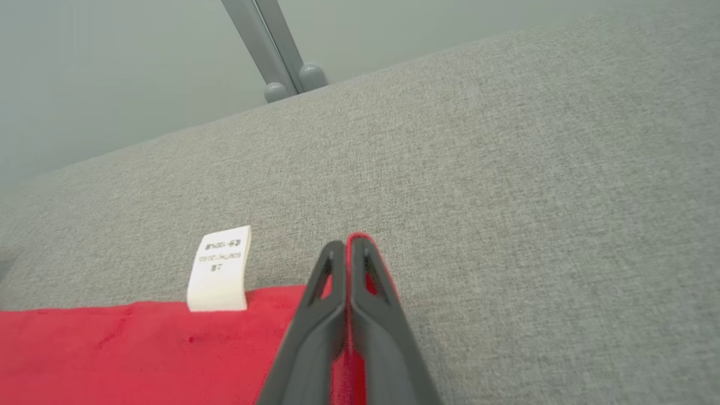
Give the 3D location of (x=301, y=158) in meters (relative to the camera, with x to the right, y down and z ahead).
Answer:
(-0.035, -0.026, 0.219)

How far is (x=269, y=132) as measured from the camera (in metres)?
0.258

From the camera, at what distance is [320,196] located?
0.626 ft

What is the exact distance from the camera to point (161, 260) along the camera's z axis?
7.49 inches

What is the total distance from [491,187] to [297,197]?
96 millimetres

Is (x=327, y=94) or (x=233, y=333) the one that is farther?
(x=327, y=94)

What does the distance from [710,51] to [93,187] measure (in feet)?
1.327

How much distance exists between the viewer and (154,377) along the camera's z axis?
143mm

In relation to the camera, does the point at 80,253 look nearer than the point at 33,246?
Yes

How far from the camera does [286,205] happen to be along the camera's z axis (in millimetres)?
193

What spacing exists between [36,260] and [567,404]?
30.4 centimetres

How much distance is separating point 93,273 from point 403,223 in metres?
0.180

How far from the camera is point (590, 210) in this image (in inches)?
5.85

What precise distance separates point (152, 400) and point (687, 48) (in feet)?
1.007

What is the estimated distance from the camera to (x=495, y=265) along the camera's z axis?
0.142 metres

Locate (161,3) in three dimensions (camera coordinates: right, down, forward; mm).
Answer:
(-269, -271, 483)

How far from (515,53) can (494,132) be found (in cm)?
7.4

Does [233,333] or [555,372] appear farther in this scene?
[233,333]

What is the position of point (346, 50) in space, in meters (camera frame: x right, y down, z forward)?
(-0.021, -0.229, 0.561)

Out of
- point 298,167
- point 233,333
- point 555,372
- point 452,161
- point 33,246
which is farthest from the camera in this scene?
point 33,246

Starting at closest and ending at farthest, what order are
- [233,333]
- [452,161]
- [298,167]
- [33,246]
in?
[233,333], [452,161], [298,167], [33,246]

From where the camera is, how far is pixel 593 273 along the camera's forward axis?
13.2 centimetres

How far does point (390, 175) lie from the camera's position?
0.617ft
